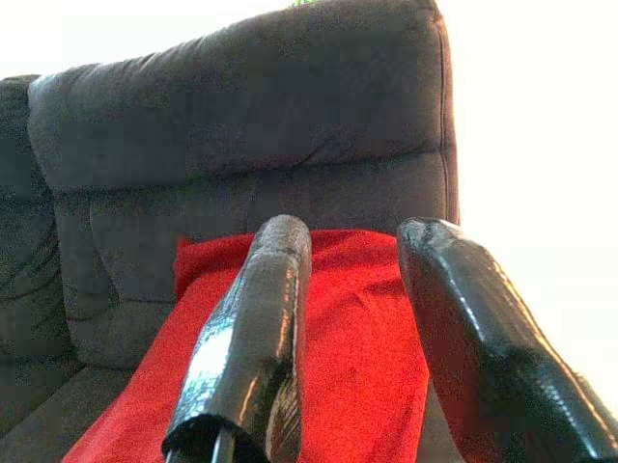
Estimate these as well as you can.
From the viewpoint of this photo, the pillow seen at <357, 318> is 38.5 centimetres away.
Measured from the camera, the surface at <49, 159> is 61.8 centimetres away.
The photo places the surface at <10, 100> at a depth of 62.1 centimetres.
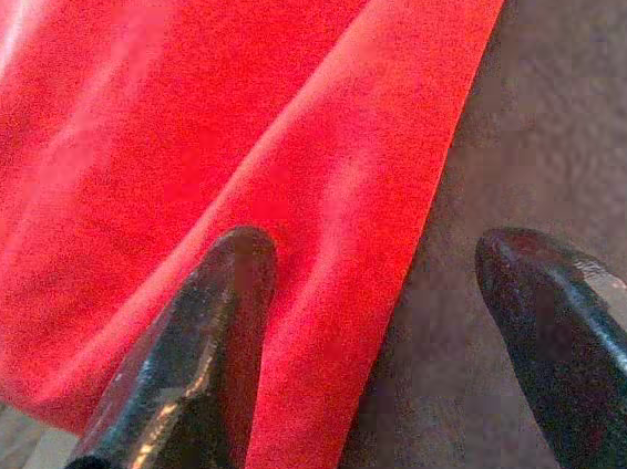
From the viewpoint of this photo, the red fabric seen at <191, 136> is 13.8 centimetres away.
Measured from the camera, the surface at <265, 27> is 13.2 centimetres away.
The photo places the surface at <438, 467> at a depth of 11.4 centimetres.
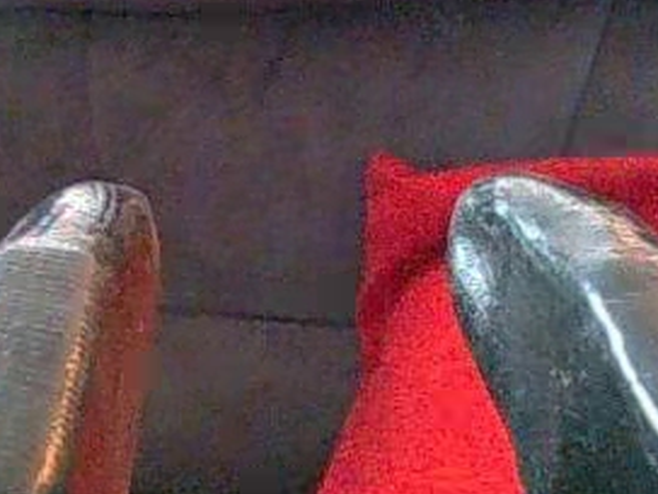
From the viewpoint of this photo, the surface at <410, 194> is 52.3 centimetres away.
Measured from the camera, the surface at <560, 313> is 7.5 centimetres away.
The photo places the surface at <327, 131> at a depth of 54.4 centimetres.
